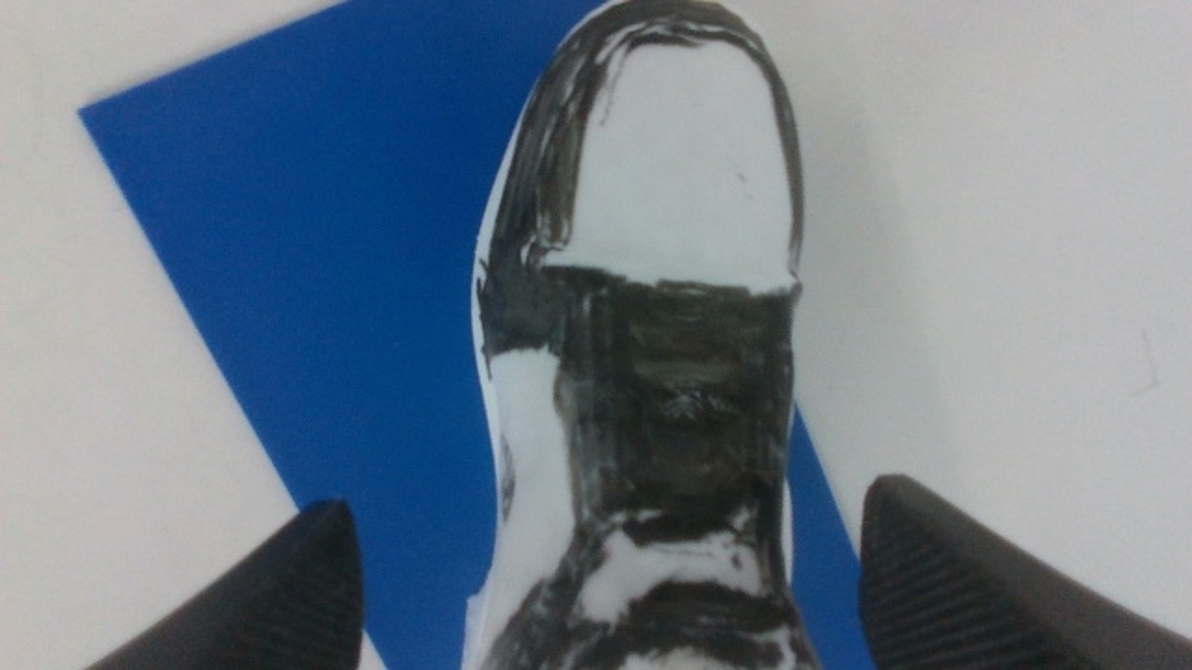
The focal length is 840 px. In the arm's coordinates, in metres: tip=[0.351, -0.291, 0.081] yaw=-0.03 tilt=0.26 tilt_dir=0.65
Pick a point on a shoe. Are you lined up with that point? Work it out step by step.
Shoe: pixel (636, 296)
Going straight down, the gripper lands at: (631, 541)
Offset right in the image ~ 0.003 m
Offset up in the image ~ 0.034 m
Image right, in the arm's axes = (cos(yaw), sin(yaw)) = (cos(-0.03), sin(-0.03)) = (1.000, -0.030)
Image up, in the arm's axes = (-sin(yaw), cos(yaw)) = (0.030, 1.000)
Move = offset right * image right + offset up * image up = 0.003 * (1.000, -0.030) + 0.034 * (0.030, 1.000) = (0.004, 0.034) m
New position = tip + move = (0.351, -0.291) + (0.004, 0.034) = (0.355, -0.257) m
Distance to move = sqrt(0.004**2 + 0.034**2) = 0.034 m
Lined up (within 0.02 m)? 0.034 >= 0.02, so no
